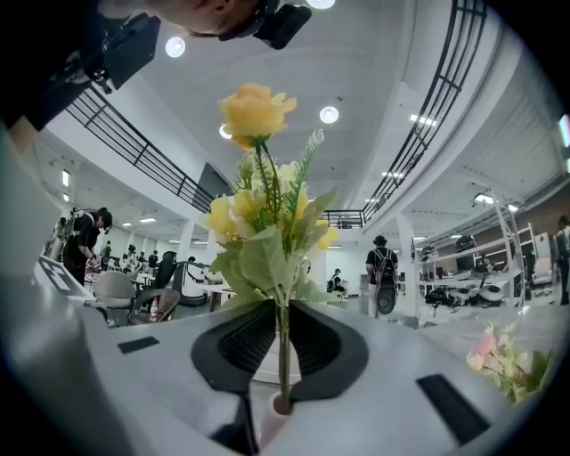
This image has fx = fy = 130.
[request] Which is farther out, the point at (343, 188) or the point at (205, 131)?
[reply] The point at (343, 188)
[request] Of the point at (353, 137) and the point at (219, 155), which lies nearer to the camera?
[reply] The point at (353, 137)
[request] Which lies at a shorter distance from the camera: the point at (342, 261) or the point at (403, 223)?
[reply] The point at (403, 223)
